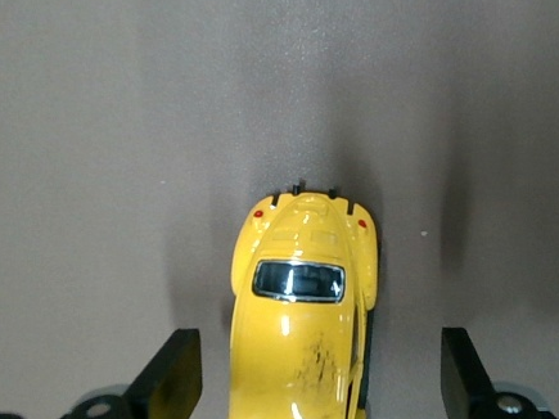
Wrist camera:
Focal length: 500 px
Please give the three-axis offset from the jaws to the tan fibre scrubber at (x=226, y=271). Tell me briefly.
There isn't a tan fibre scrubber in this view.
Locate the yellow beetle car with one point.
(x=305, y=327)
